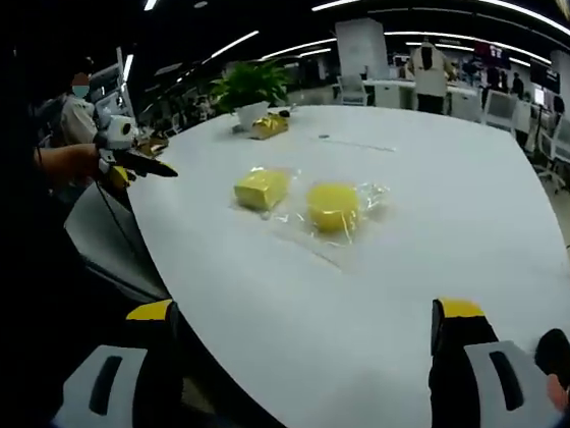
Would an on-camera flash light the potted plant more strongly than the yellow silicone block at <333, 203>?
no
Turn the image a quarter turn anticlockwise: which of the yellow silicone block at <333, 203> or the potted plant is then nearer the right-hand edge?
the yellow silicone block
